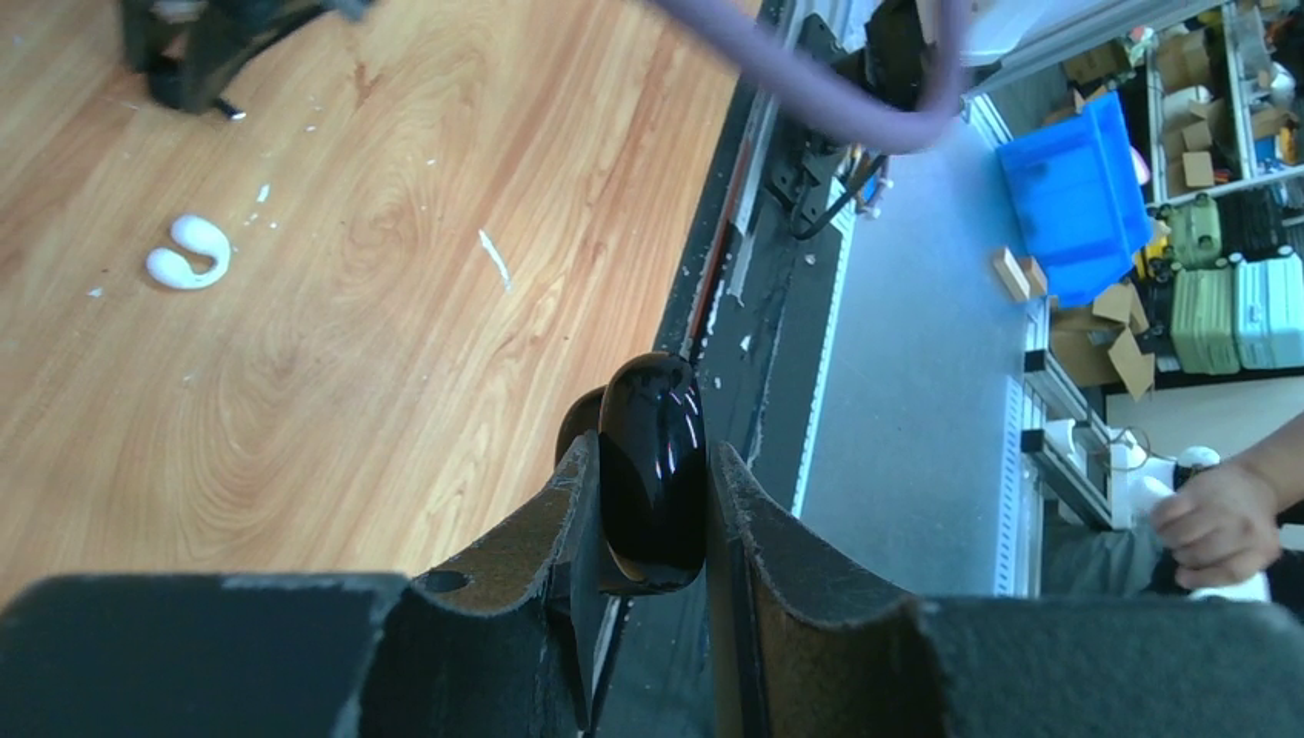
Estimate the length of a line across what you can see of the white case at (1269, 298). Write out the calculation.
True size ≈ 53.0 cm
Opposite edges: (1269, 260), (1269, 368)
Apparent size = 368 - 260 = 108 px
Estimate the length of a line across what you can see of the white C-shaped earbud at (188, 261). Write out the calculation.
True size ≈ 2.7 cm
Opposite edges: (170, 286), (216, 227)
Apparent size = √((216 - 170)² + (286 - 227)²) = 75 px
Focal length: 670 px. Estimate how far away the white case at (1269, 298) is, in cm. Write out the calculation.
Depth = focal length · true size / apparent size = 670 · 53.0 / 108 = 328.8 cm
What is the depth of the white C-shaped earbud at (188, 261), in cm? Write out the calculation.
Depth = focal length · true size / apparent size = 670 · 2.7 / 75 = 24.1 cm
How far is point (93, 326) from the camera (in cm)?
23.0
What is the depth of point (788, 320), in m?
0.50
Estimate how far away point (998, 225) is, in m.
0.83
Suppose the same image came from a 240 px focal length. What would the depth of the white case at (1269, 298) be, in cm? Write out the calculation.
Depth = focal length · true size / apparent size = 240 · 53.0 / 108 = 117.8 cm
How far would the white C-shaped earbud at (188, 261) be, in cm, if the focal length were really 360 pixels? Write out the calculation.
Depth = focal length · true size / apparent size = 360 · 2.7 / 75 = 13.0 cm
